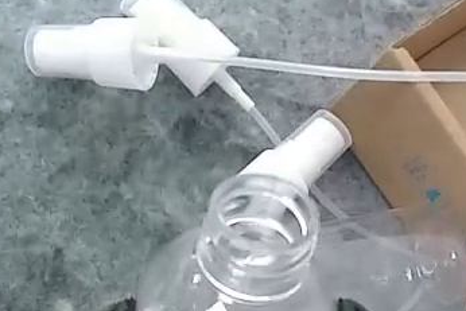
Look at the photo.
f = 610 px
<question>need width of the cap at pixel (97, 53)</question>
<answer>0.018 metres</answer>
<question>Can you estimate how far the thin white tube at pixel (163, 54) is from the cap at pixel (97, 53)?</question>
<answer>0.021 metres</answer>
